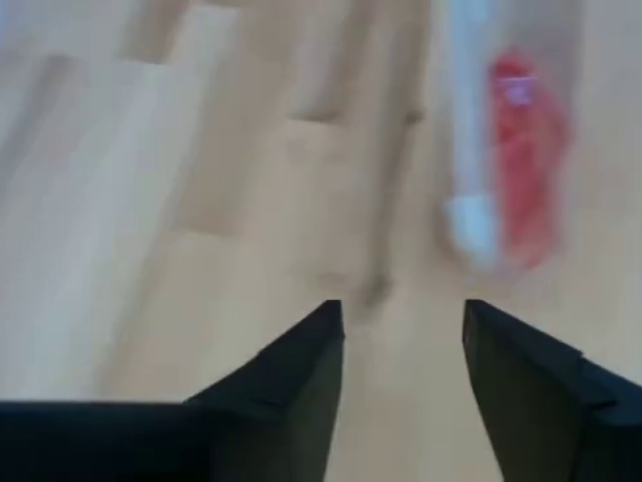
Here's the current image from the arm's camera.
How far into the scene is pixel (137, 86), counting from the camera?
Approximately 29.6 centimeters.

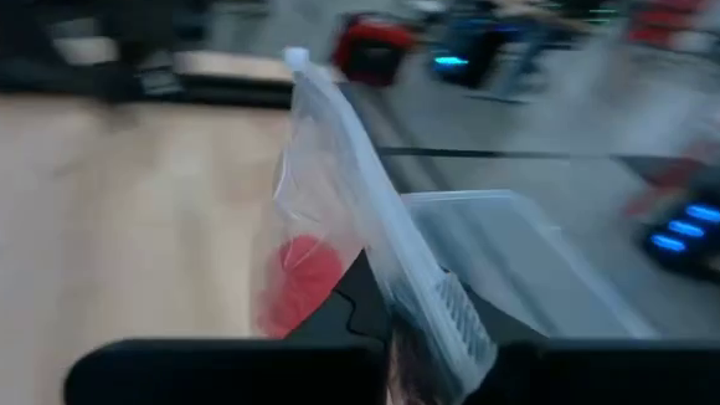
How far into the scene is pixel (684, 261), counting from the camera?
Approximately 236.7 centimeters.

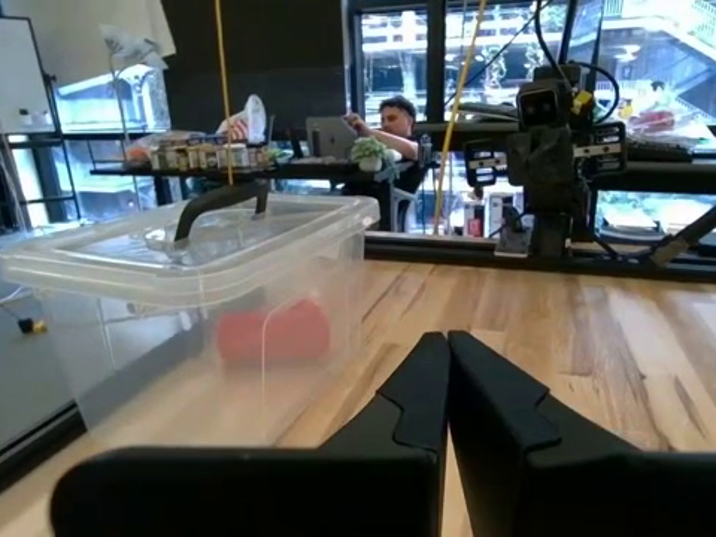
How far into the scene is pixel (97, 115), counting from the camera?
Approximately 406.7 centimeters.

